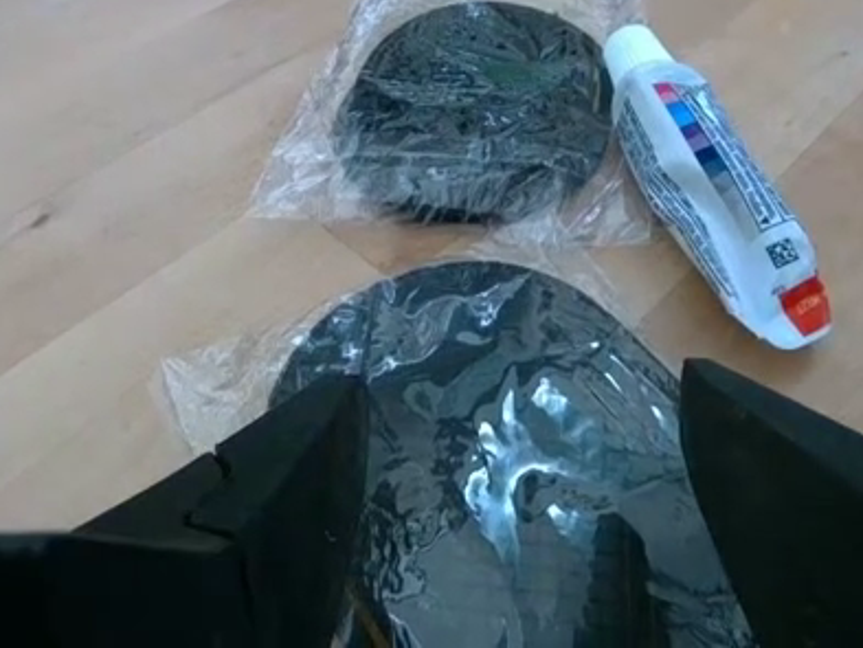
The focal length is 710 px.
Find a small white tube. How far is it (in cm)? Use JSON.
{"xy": [710, 187], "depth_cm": 14.6}
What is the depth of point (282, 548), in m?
0.069
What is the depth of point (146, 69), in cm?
22.4
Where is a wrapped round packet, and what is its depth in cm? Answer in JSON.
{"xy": [501, 431], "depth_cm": 12.6}
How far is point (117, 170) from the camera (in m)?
0.192
